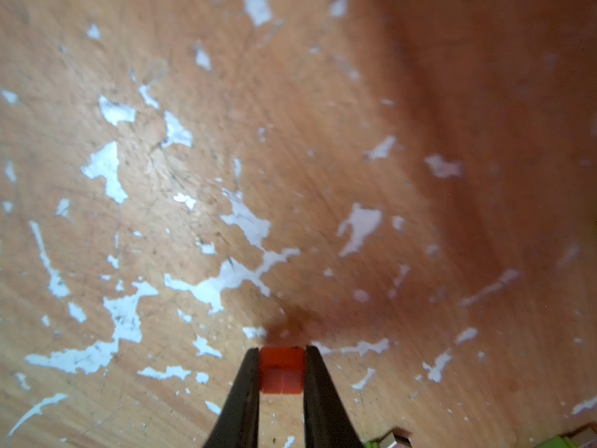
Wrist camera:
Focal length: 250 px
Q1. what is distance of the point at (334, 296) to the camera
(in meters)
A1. I'd say 0.097 meters.

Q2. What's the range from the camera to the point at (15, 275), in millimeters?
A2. The point at (15, 275) sits about 83 millimeters away.

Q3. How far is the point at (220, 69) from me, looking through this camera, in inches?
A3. The camera is 2.5 inches from the point at (220, 69).

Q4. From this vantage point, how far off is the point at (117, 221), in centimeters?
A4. Its depth is about 7.7 centimeters.

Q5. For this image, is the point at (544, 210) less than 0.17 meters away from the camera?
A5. yes

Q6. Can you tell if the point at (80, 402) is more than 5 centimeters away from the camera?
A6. yes

